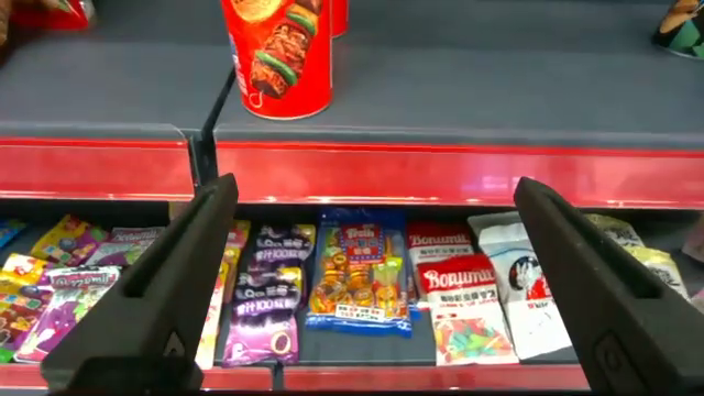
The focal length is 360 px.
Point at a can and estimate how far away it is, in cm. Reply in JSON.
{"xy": [279, 29], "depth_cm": 20.4}
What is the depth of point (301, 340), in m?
0.546
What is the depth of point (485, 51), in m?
0.336
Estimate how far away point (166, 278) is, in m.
0.083
